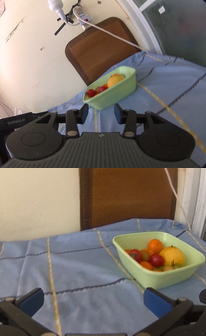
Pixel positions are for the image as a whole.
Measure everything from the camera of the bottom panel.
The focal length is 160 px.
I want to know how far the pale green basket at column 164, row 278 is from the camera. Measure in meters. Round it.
0.26 m

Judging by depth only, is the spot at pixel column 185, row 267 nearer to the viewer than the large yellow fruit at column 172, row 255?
yes

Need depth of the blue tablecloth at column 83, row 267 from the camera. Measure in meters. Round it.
0.35 m

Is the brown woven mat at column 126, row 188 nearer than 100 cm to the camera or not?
yes

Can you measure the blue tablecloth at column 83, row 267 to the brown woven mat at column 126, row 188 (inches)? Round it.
12 in

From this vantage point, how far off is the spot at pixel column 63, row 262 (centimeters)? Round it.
37 cm

